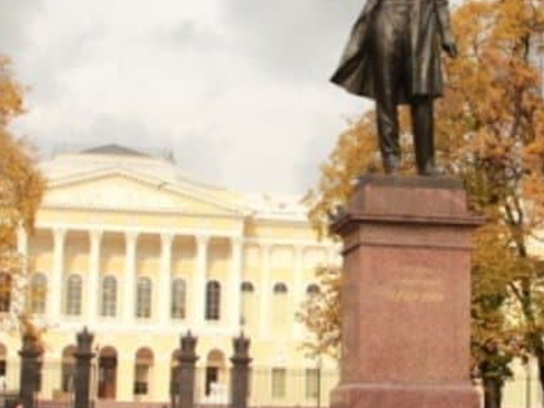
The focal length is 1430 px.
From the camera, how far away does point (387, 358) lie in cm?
1579

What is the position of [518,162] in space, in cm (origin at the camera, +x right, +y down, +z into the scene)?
(724, -123, 4183)

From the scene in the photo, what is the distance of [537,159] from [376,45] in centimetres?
2358

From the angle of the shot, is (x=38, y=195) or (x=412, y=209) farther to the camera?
(x=38, y=195)

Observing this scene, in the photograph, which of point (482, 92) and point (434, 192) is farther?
point (482, 92)

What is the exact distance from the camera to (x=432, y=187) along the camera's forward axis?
16317mm

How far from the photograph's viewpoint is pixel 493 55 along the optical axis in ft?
135

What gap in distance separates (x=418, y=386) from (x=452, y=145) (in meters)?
26.4

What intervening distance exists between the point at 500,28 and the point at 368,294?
26616 mm

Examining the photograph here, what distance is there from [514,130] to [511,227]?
297 centimetres

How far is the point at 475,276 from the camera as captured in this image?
3941 cm

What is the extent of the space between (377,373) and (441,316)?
976 mm

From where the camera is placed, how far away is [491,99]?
134ft

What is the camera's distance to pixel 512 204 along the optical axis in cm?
4245

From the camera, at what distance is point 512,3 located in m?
41.4

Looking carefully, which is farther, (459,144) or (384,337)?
(459,144)

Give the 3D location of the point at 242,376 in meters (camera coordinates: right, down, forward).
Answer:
(-1.28, 7.63, 63.61)

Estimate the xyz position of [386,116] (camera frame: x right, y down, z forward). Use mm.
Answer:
(1392, -1070, 17458)

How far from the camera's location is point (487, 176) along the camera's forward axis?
4184 centimetres

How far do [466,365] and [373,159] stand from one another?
25.6 meters

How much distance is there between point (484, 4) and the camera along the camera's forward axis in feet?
138
